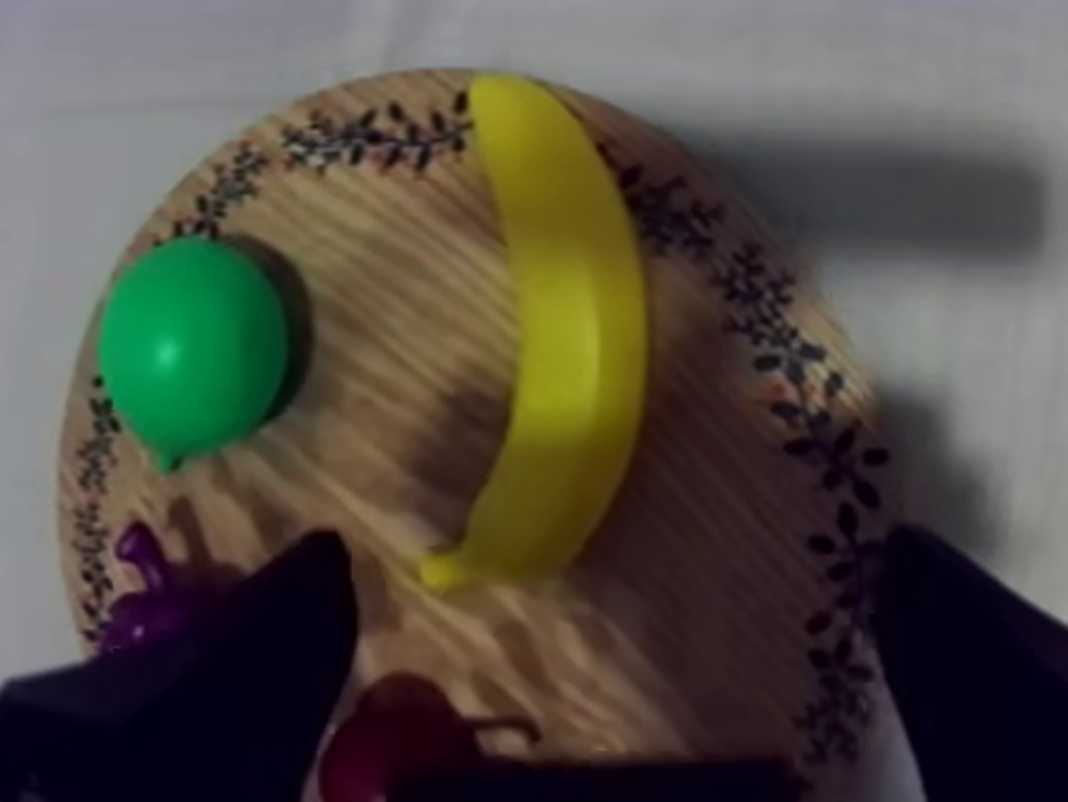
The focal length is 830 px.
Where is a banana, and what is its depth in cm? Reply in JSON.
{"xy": [572, 252], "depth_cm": 19.5}
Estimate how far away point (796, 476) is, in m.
0.219
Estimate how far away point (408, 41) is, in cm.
25.0
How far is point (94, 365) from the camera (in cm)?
26.0
